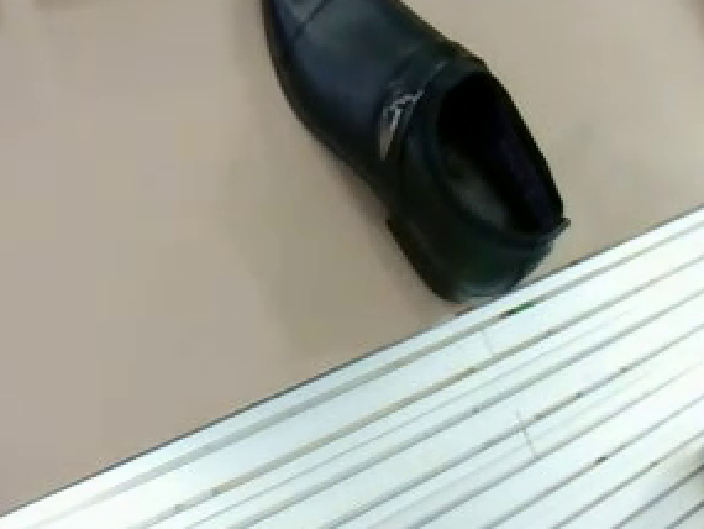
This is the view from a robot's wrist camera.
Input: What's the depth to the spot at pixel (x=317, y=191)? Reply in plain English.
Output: About 56.0 centimetres from the camera.
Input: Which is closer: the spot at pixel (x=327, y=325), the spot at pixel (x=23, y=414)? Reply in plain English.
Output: It looks like the spot at pixel (x=23, y=414) is nearer.
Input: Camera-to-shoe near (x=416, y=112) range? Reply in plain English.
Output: Somewhere near 50.3 centimetres.
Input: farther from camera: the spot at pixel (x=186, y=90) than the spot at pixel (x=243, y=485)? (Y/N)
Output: N
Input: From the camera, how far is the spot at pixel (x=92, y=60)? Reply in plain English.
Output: The spot at pixel (x=92, y=60) sits about 52.3 centimetres away.
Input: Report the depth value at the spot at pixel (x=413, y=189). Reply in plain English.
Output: I'd say 51.5 centimetres.
